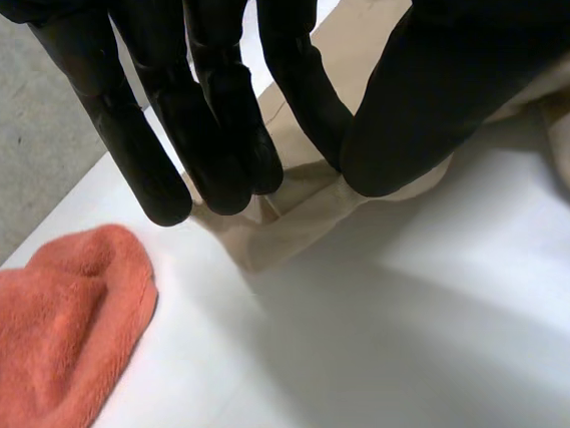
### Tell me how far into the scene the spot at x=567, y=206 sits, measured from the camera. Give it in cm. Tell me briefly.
Maybe 15.8 cm.

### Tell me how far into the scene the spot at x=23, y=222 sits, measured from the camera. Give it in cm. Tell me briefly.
Maybe 58.3 cm.

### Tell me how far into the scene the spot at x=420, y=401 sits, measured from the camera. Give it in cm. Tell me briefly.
Maybe 14.4 cm.

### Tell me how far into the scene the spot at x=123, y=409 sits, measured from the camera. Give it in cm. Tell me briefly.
Maybe 22.2 cm.

